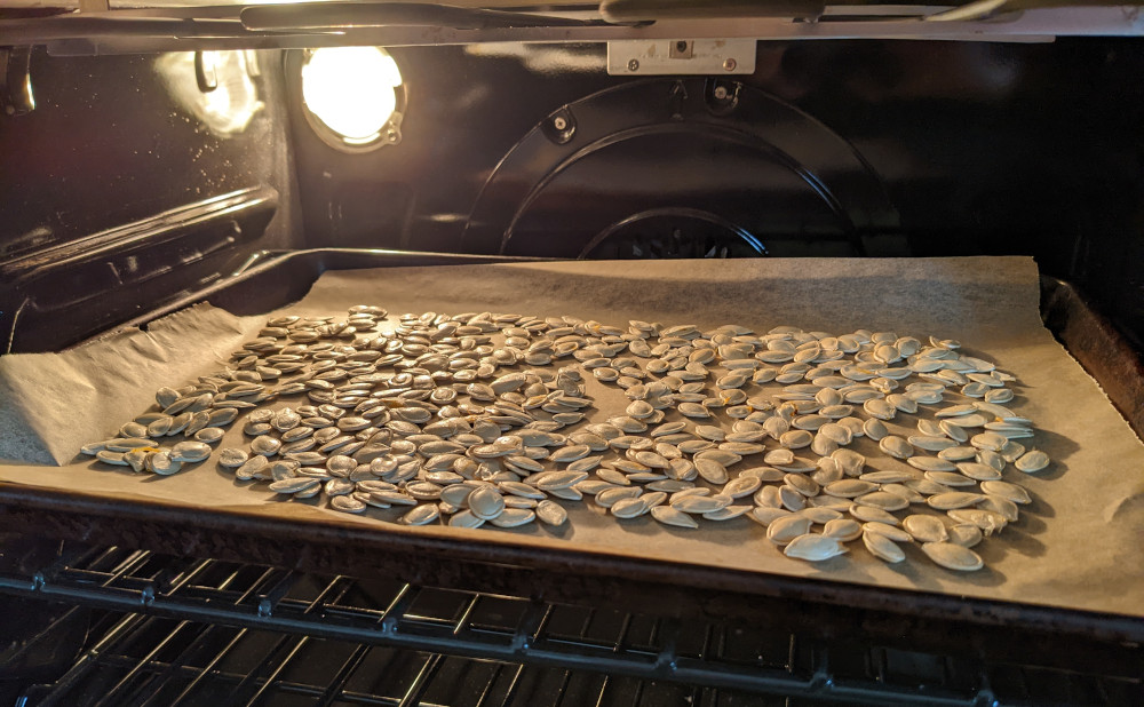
the round light cover @ (351, 92) distance from viewpoint: 0.60 meters.
the metal bracket on oven ceiling @ (681, 56) observed depth: 0.55 meters.
distance from camera to the circular fan cover @ (680, 179): 0.58 meters.
the spot at (476, 390) depth: 0.50 meters.
